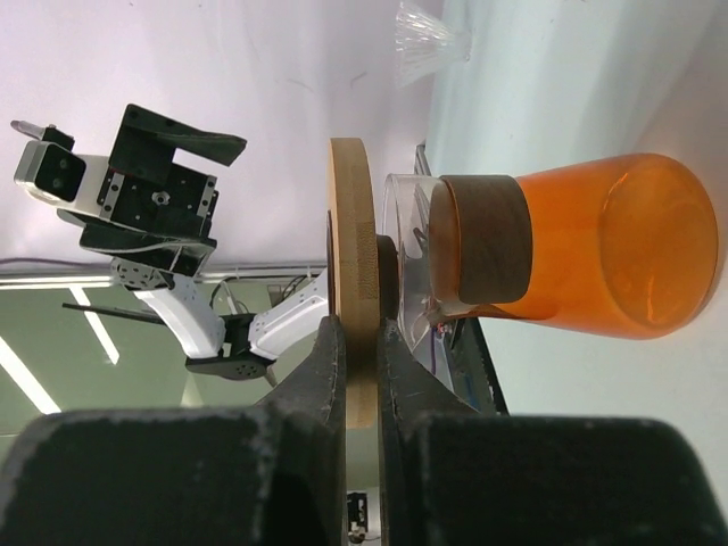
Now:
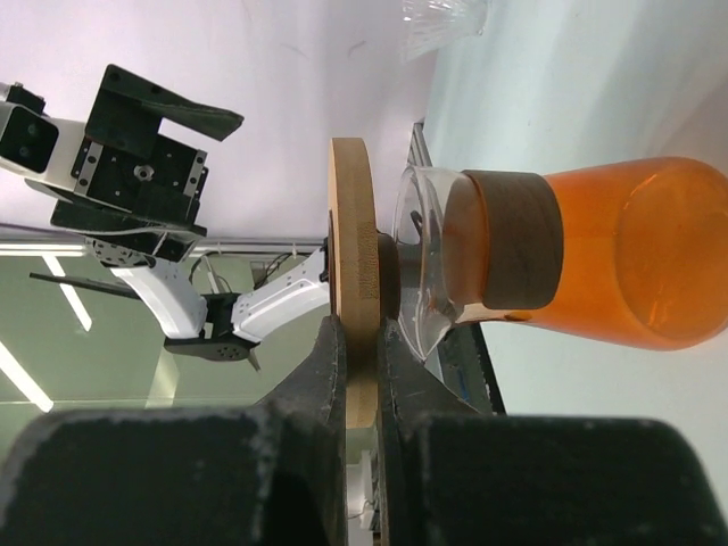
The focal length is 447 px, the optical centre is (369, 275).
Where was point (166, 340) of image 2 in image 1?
[187, 360]
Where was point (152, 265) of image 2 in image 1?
[172, 287]
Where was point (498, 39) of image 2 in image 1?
[483, 62]
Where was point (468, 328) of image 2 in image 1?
[471, 334]
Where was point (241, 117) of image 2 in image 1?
[245, 141]
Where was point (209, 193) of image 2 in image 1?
[225, 222]
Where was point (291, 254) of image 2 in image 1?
[306, 276]
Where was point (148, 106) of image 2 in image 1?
[163, 137]
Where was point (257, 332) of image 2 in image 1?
[273, 349]
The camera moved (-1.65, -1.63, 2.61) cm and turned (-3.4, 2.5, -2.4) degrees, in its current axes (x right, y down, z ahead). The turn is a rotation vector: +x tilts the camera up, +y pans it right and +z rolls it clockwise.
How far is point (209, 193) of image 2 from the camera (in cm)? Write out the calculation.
Match in image 1: (225, 222)
Lens distortion: small
With the camera's turn undone = (225, 222) rotated by (3.4, -2.5, 2.4) degrees = (205, 187)
Shift in y = 187 - 193 = -6 px, too small to triangulate
Estimated depth ~ 87.2 cm
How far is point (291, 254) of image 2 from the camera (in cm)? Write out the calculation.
Match in image 1: (306, 276)
Lens distortion: small
With the camera's turn undone = (306, 276) rotated by (3.4, -2.5, 2.4) degrees = (286, 246)
Shift in y = 246 - 254 = -8 px, too small to triangulate
Estimated depth ~ 97.6 cm
